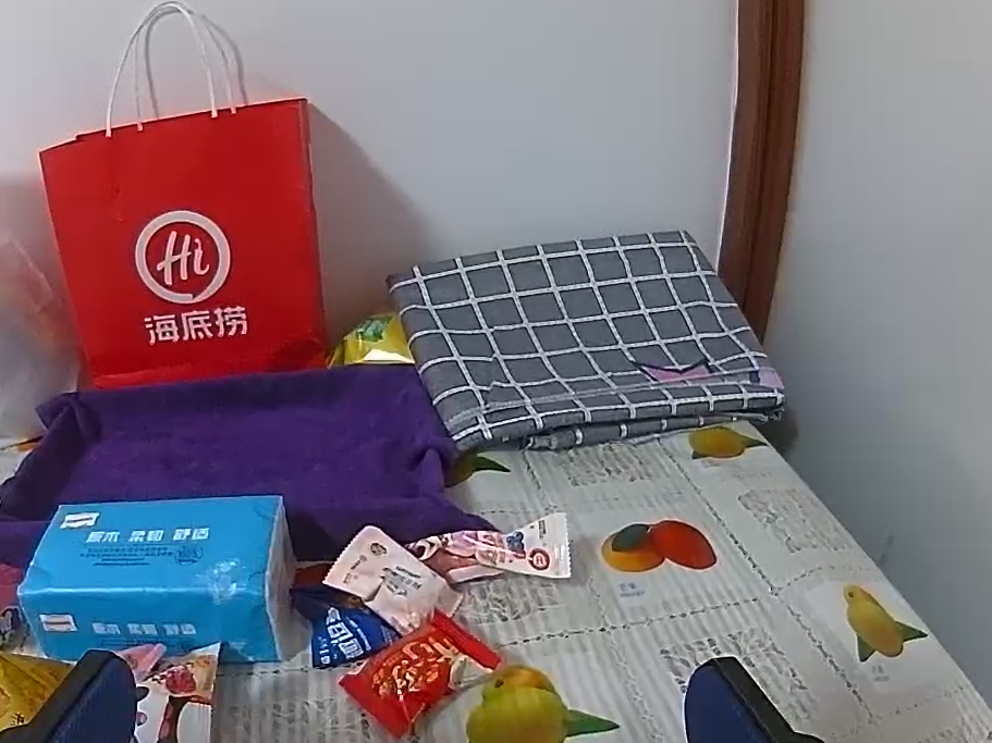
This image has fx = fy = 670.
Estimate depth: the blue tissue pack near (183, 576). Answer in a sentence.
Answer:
The scene depth at the blue tissue pack near (183, 576) is 13.6 inches.
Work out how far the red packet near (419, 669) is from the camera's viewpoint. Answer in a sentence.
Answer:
The camera sees the red packet near (419, 669) at a depth of 13.1 inches.
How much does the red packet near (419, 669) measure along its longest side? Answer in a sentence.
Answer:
From one end to the other, the red packet near (419, 669) is roughly 2.7 inches.
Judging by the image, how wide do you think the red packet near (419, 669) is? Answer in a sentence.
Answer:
The red packet near (419, 669) is approximately 1.5 inches in width.
